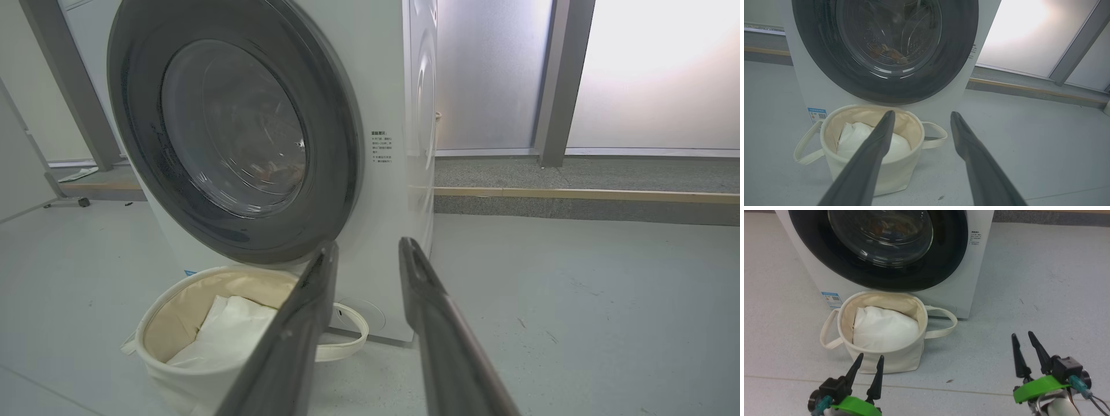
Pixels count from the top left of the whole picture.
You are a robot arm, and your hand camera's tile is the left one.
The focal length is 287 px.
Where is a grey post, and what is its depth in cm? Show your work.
Pixel: (550, 81)
Endpoints: (544, 80), (578, 84)
Apparent span = √((578 - 544)² + (84 - 80)²) = 34 px
True span ≈ 12.2 cm
Distance = focal length · true span / apparent span = 287 · 12.2 / 34 = 103.0 cm
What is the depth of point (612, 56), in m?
1.042
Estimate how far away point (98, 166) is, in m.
1.993
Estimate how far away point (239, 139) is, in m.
0.579
